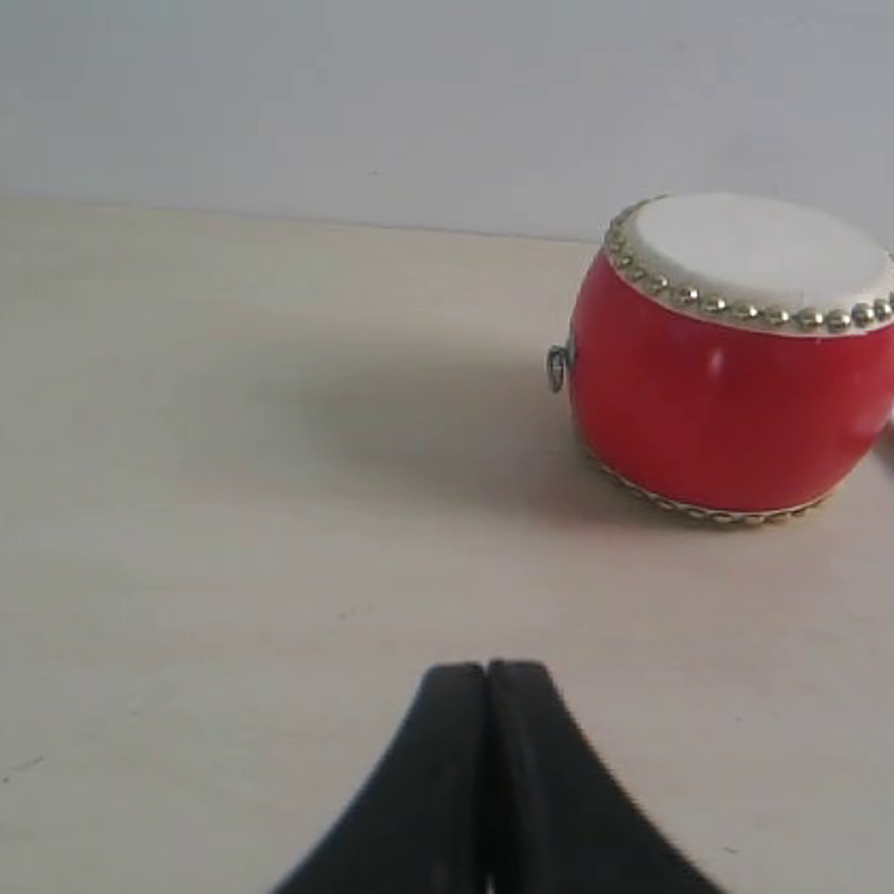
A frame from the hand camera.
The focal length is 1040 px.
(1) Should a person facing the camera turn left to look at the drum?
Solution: yes
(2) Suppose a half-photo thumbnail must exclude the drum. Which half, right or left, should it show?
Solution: left
